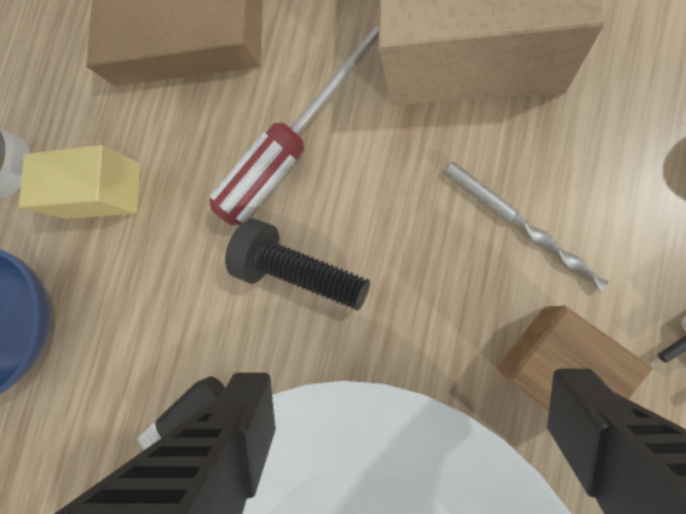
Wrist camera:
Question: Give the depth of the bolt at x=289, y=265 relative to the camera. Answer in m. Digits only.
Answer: 0.190

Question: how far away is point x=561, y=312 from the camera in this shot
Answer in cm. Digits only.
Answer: 14.9

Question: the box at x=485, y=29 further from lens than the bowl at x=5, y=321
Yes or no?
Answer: No

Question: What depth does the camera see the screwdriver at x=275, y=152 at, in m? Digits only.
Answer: 0.200

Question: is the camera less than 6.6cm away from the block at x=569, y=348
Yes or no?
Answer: No

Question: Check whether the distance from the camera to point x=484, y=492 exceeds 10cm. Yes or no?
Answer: Yes

